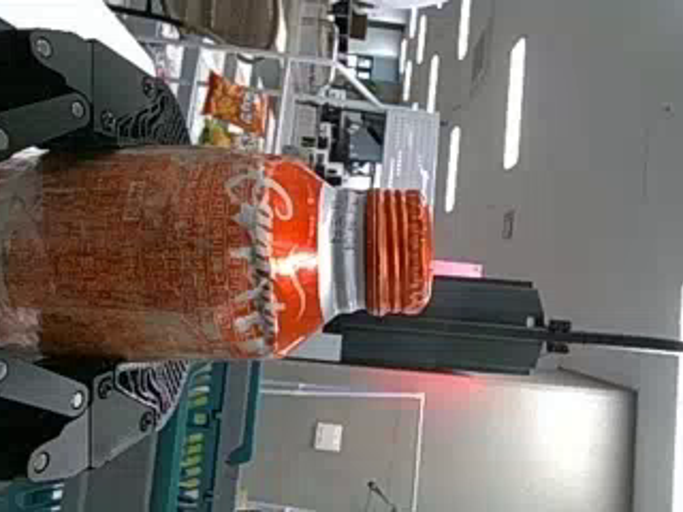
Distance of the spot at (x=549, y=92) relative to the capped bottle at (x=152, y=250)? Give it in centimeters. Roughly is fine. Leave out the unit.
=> 435
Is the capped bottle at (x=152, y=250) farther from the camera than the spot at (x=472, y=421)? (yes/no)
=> no
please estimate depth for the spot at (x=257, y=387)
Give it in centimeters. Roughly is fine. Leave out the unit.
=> 56
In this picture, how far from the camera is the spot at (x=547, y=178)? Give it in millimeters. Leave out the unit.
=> 3672
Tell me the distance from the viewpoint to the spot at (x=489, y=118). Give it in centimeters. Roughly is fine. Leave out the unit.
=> 541
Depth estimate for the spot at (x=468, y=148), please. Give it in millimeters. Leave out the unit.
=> 6153
